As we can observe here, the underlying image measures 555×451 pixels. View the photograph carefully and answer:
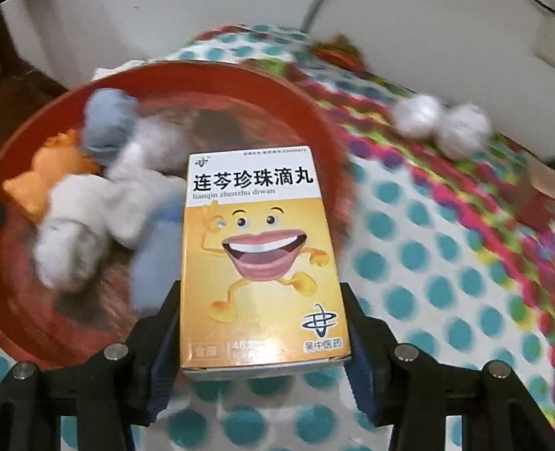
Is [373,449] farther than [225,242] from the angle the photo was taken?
Yes

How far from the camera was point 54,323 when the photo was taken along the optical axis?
186mm

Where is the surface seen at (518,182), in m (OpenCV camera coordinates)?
(0.231, -0.036, 0.251)

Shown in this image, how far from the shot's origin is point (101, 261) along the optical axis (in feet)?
0.716

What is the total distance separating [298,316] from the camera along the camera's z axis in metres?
0.094

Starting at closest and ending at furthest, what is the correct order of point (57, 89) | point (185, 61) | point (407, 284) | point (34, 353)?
point (34, 353)
point (407, 284)
point (185, 61)
point (57, 89)

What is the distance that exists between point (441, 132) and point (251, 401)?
0.904ft

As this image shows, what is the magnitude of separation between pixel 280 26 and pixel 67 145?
349 mm

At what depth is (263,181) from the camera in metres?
0.121

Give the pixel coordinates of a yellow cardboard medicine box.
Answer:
[261, 259]

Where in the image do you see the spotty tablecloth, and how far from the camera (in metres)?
(453, 312), 0.205 metres

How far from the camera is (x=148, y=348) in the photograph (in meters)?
0.077

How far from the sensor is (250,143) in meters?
0.294

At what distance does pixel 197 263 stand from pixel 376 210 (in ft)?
0.613

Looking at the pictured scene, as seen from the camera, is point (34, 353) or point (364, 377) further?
point (34, 353)

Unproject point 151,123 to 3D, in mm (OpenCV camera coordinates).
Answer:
(-102, -81, 244)

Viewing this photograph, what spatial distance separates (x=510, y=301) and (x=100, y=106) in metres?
0.387

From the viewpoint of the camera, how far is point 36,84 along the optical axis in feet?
4.321

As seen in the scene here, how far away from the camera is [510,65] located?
0.263 m
